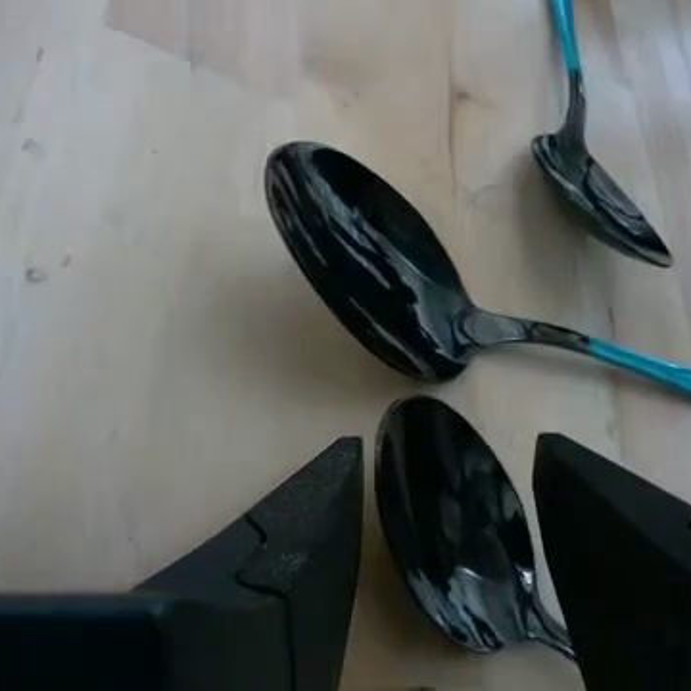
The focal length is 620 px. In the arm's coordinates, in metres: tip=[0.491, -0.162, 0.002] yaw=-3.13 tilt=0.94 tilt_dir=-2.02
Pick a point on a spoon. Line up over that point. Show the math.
Spoon: pixel (452, 523)
Spot straight below the gripper: (447, 462)
Offset right in the image: about 0.001 m
Offset up in the image: about -0.010 m
Image right, in the arm's axes = (cos(yaw), sin(yaw)) = (cos(-3.13), sin(-3.13)) = (-1.000, -0.012)
Image up, in the arm's axes = (-sin(yaw), cos(yaw)) = (0.012, -1.000)
Move = offset right * image right + offset up * image up = 0.001 * (-1.000, -0.012) + (-0.010) * (0.012, -1.000) = (-0.001, 0.010) m
New position = tip + move = (0.491, -0.162) + (-0.001, 0.010) = (0.490, -0.152) m
Distance to move = sqrt((-0.001)^2 + 0.010^2) = 0.010 m
Already lined up (within 0.02 m)? 0.010 < 0.02, so yes
